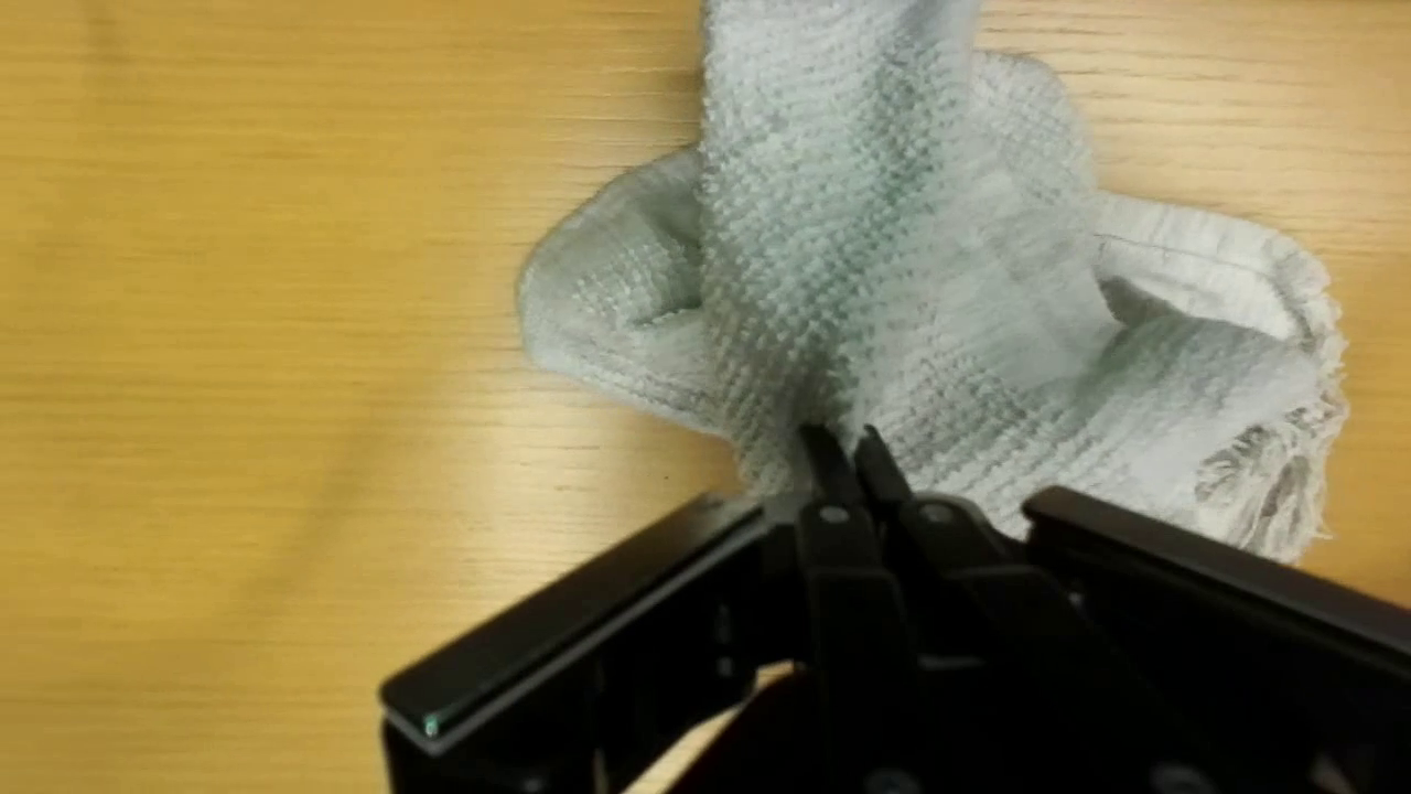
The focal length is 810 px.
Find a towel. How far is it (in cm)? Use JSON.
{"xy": [869, 266], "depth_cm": 18.9}
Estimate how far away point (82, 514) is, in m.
0.279
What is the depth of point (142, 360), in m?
0.271
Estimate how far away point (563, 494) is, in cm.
28.3
